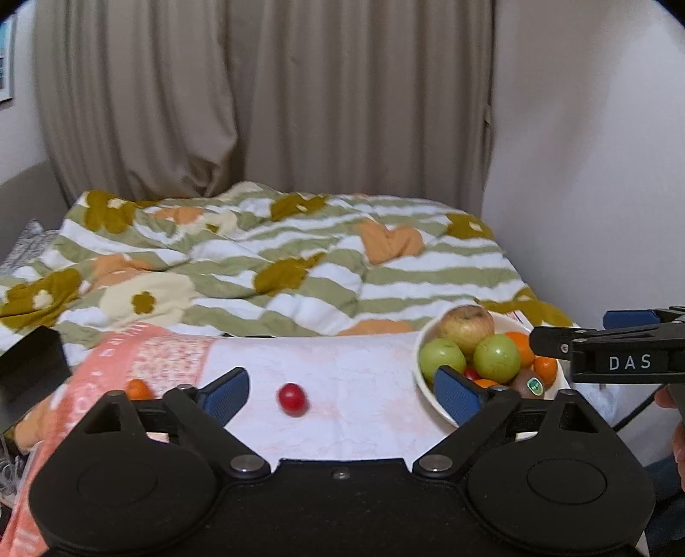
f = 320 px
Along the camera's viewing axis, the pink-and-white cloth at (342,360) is 391 mm out.
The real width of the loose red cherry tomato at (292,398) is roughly 31 mm.
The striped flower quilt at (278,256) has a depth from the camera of 914 mm.
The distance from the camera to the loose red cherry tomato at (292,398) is 320 mm.
